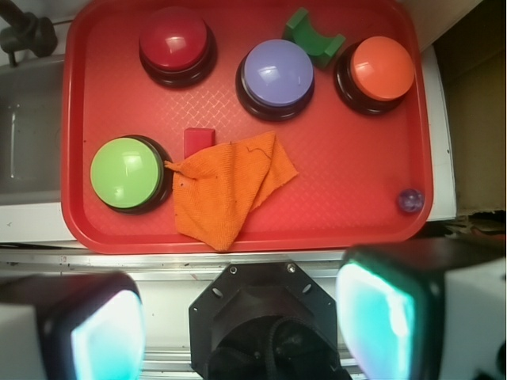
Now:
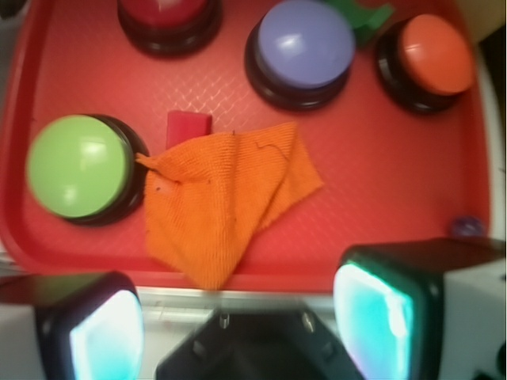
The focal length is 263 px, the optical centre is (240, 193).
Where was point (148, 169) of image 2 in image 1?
[174, 172]
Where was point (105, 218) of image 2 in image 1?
[146, 208]
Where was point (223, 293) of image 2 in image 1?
[231, 254]
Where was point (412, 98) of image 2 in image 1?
[362, 104]
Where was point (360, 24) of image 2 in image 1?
[320, 52]
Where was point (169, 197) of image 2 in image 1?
[189, 190]
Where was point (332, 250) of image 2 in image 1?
[307, 220]
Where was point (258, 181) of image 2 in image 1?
[251, 174]
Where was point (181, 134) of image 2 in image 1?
[194, 145]
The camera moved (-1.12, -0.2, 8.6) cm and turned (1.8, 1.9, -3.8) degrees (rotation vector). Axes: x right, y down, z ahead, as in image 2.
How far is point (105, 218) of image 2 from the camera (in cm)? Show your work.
Match in image 1: (146, 208)
Lens distortion: small
With the camera's turn undone = (146, 208) rotated by (-1.8, -1.9, 3.8) degrees = (135, 210)
Parallax in x = 135 - 105 = 30 px
Pixels from centre = 135 - 240 = -105 px
Depth = (focal length * move right - pixels from centre * move ahead) / parallax = (263 * (-1.12) - (-105) * 8.6) / 30 = (-294.56 - (-903)) / 30 = 608.44 / 30 = 20.3 cm
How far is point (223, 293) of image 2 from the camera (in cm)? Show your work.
Match in image 1: (231, 254)
Lens distortion: small
With the camera's turn undone = (231, 254) rotated by (-1.8, -1.9, 3.8) degrees = (218, 262)
Parallax in y = 262 - 293 = -31 px
Pixels from centre = 262 - 193 = 69 px
Depth = (focal length * move down - pixels from centre * move ahead) / parallax = (263 * (-0.2) - 69 * 8.6) / (-31) = (-52.6 - 593.4) / (-31) = -646 / (-31) = 20.8 cm
